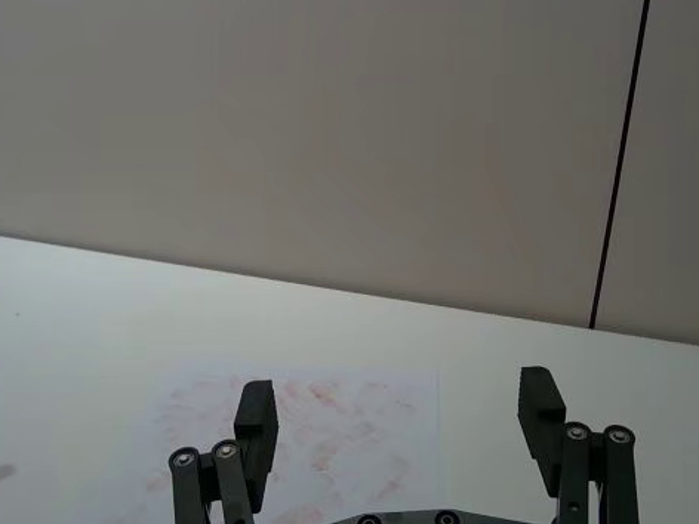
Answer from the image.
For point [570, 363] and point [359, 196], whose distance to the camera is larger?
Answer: point [359, 196]
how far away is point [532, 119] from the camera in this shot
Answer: ~46.1 centimeters
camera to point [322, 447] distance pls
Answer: ~39.8 centimeters
